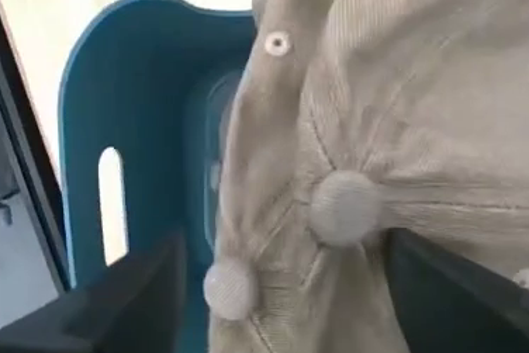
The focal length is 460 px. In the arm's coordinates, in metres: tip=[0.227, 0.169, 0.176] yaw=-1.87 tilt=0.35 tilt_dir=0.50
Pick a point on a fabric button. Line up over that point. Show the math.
Fabric button: at (343, 211)
Spot straight below the gripper: (292, 250)
Error right in the image ≈ 0.013 m
Error up in the image ≈ 0.010 m
Image right, in the arm's axes = (cos(yaw), sin(yaw)) = (cos(-1.87), sin(-1.87)) = (-0.295, -0.956)
Image up, in the arm's axes = (-sin(yaw), cos(yaw)) = (0.956, -0.295)
Move = error right × image right + error up × image up = 0.013 × (-0.295, -0.956) + 0.010 × (0.956, -0.295) = (0.006, -0.015) m
New position = tip + move = (0.227, 0.169) + (0.006, -0.015) = (0.233, 0.154) m
Length of the move = √(0.006² + (-0.015)²) = 0.016 m
Already lined up (within 0.02 m)? 0.016 < 0.02, so yes
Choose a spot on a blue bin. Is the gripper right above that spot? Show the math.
Blue bin: at (159, 55)
Spot straight below the gripper: (292, 250)
Error right in the image ≈ -0.082 m
Error up in the image ≈ 0.063 m
Image right, in the arm's axes = (cos(yaw), sin(yaw)) = (cos(-1.87), sin(-1.87)) = (-0.295, -0.956)
Image up, in the arm's axes = (-sin(yaw), cos(yaw)) = (0.956, -0.295)
Move = error right × image right + error up × image up = -0.082 × (-0.295, -0.956) + 0.063 × (0.956, -0.295) = (0.084, 0.060) m
New position = tip + move = (0.227, 0.169) + (0.084, 0.060) = (0.311, 0.229) m
Length of the move = √(0.084² + 0.060²) = 0.103 m
Lined up (within 0.02 m)? 0.103 ≥ 0.02, so no
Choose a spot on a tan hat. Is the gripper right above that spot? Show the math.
Tan hat: at (448, 114)
Spot straight below the gripper: (292, 250)
Error right in the image ≈ 0.036 m
Error up in the image ≈ 0.032 m
Image right, in the arm's axes = (cos(yaw), sin(yaw)) = (cos(-1.87), sin(-1.87)) = (-0.295, -0.956)
Image up, in the arm's axes = (-sin(yaw), cos(yaw)) = (0.956, -0.295)
Move = error right × image right + error up × image up = 0.036 × (-0.295, -0.956) + 0.032 × (0.956, -0.295) = (0.020, -0.044) m
New position = tip + move = (0.227, 0.169) + (0.020, -0.044) = (0.247, 0.125) m
Length of the move = √(0.020² + (-0.044)²) = 0.048 m
Lined up (within 0.02 m)? 0.048 ≥ 0.02, so no
